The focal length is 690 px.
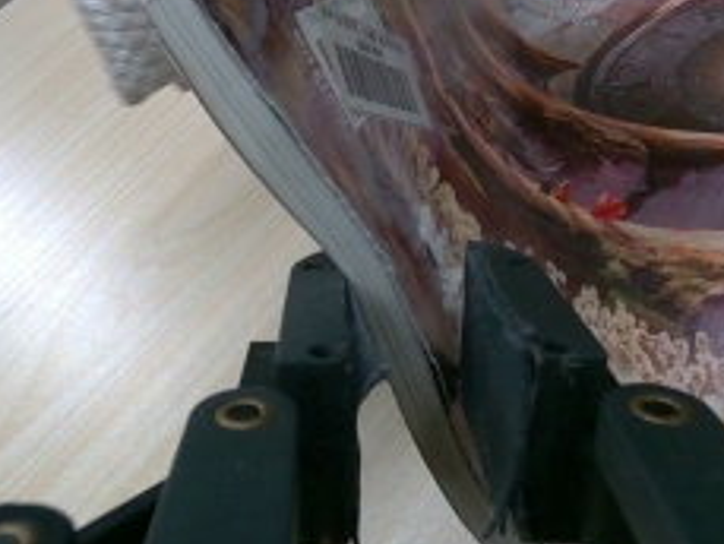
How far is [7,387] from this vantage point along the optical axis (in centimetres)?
23.1

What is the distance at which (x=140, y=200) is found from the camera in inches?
10.68

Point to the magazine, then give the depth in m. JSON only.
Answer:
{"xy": [697, 175], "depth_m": 0.175}

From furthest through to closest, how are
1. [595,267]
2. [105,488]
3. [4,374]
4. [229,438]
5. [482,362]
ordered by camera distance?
[4,374] > [105,488] > [595,267] > [482,362] > [229,438]

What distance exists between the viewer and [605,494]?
2.69 inches

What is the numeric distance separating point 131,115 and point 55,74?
0.097 m

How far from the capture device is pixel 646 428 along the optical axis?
66 millimetres

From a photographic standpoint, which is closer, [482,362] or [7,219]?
[482,362]

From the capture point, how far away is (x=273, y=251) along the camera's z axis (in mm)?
226

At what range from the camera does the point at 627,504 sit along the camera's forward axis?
0.062 m

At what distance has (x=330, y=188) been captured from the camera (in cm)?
8.1

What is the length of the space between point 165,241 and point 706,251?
0.176 m

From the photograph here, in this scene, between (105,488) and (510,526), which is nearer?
(510,526)

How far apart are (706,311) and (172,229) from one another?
180 millimetres

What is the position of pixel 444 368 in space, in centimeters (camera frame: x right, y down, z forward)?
(1.1, 1.3, 9.1)

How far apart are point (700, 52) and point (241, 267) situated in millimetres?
158

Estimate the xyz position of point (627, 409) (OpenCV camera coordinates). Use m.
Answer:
(0.026, 0.014, 0.069)

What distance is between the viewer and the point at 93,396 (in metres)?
0.214
